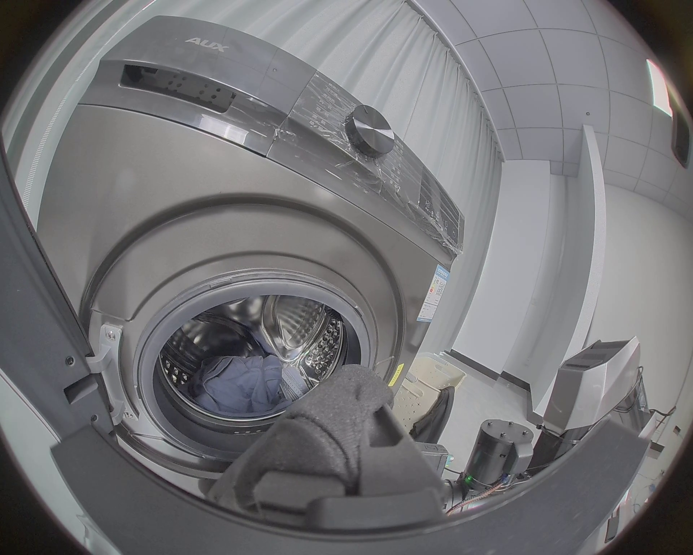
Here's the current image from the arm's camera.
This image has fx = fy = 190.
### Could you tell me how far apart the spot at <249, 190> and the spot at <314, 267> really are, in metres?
0.099 m

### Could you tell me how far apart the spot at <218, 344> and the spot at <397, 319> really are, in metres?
0.473 m

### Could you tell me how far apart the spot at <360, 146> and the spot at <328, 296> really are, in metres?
0.160 m

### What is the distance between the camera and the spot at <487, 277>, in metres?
1.984 m

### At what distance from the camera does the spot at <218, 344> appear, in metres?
0.439 m

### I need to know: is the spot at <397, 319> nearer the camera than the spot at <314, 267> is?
no

